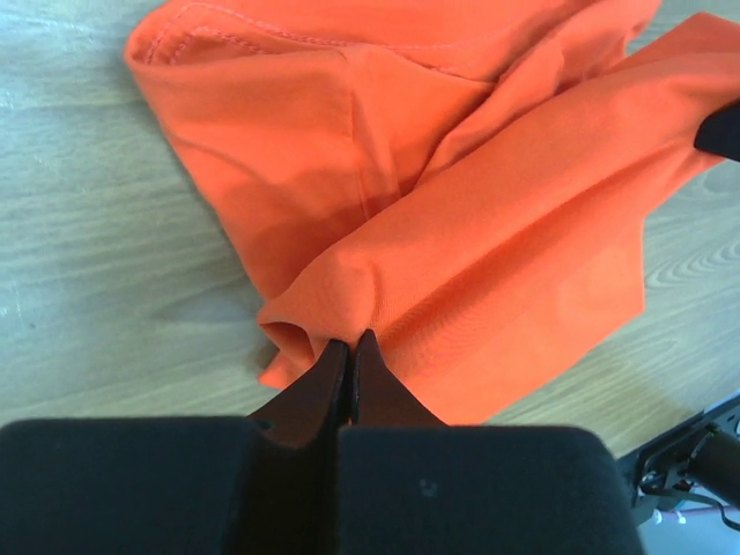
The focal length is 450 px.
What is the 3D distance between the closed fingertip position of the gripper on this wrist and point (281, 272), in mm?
54

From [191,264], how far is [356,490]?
0.167 metres

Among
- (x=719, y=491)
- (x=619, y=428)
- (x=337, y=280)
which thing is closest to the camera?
(x=337, y=280)

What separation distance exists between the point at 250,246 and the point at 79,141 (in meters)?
0.067

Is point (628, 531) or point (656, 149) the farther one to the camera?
point (656, 149)

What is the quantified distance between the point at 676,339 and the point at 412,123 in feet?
1.156

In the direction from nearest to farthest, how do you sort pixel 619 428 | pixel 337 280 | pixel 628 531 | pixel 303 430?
pixel 628 531
pixel 303 430
pixel 337 280
pixel 619 428

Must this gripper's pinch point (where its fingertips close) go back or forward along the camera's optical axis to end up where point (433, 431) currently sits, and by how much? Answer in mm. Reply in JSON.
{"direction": "back", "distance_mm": 116}

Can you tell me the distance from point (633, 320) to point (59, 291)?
376mm

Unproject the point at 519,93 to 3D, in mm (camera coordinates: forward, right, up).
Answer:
(199, 65, 84)

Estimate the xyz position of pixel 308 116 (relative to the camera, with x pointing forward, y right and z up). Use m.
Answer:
(0.168, -0.024, 0.062)

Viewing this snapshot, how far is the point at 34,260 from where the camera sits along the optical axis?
0.155m

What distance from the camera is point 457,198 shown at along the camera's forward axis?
167 millimetres

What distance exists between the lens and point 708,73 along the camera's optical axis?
166 mm

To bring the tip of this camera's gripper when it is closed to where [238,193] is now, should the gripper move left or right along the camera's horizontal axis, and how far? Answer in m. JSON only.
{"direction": "left", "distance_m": 0.045}

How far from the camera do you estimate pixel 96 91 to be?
0.147 m

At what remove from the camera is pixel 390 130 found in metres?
0.188

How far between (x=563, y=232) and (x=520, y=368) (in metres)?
0.133

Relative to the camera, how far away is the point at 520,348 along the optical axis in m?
0.277

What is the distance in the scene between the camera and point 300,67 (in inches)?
6.07

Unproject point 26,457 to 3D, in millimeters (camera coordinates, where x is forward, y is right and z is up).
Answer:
(32, -25, -12)

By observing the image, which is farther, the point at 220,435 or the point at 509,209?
the point at 509,209

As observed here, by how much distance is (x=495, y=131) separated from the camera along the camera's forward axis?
7.87 inches

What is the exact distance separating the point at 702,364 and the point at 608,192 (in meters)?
0.377

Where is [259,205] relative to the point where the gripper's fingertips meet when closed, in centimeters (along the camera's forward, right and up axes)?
(2.7, -3.8, 4.7)

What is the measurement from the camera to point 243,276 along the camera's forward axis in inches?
7.57
